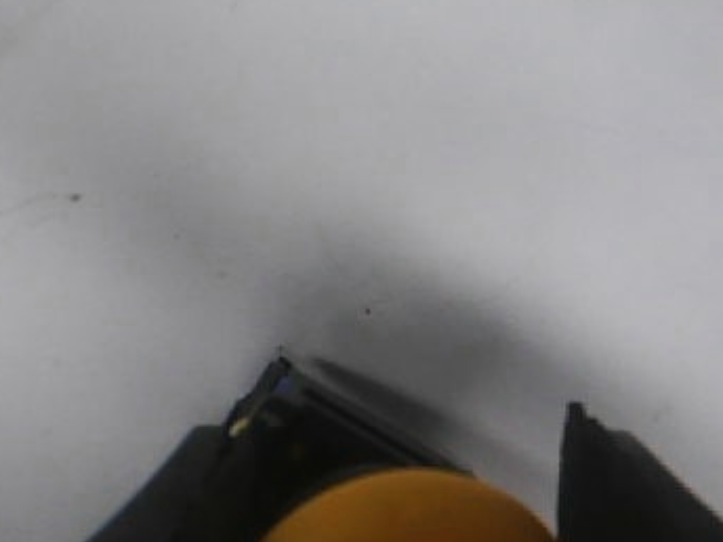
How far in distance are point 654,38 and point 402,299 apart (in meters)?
0.06

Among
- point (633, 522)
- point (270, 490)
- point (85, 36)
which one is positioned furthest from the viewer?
point (85, 36)

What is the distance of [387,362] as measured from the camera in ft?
0.59

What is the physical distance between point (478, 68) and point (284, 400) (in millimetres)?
70

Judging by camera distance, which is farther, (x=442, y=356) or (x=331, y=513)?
(x=442, y=356)

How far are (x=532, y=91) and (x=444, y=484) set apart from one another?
0.298ft

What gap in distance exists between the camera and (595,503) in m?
0.12

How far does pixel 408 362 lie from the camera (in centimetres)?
18.0

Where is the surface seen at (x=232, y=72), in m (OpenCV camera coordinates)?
(-0.021, -0.033, 0.172)

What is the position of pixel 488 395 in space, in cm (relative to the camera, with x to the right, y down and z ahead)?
(2.3, 2.2, 18.2)

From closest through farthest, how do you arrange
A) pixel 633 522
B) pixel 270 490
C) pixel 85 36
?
pixel 633 522, pixel 270 490, pixel 85 36

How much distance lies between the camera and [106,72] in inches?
6.70

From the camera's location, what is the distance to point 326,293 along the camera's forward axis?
0.18 m

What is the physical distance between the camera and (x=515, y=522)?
0.350 ft

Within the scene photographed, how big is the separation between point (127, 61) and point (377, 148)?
43 millimetres

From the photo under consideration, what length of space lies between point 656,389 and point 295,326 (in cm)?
6.7

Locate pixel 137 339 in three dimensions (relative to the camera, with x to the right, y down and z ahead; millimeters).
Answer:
(-38, 11, 175)

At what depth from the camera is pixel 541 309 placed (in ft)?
0.60

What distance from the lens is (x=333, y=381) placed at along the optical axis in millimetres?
179

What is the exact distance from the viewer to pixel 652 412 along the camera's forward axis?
186 mm

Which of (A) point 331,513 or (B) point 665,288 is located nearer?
(A) point 331,513

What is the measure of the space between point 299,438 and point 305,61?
0.219 ft
